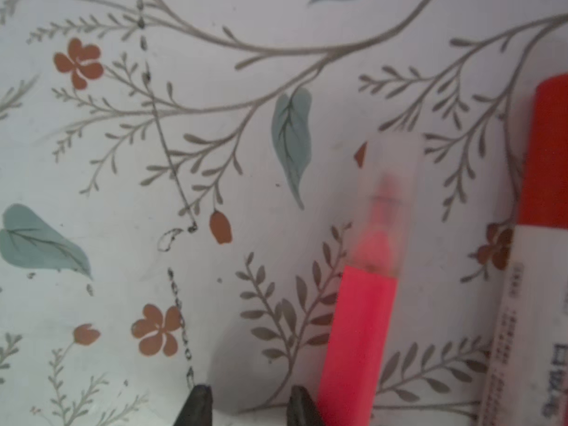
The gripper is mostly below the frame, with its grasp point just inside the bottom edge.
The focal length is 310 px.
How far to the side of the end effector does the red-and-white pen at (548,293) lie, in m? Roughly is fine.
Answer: 0.08 m to the right
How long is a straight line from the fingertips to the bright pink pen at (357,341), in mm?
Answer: 38 mm
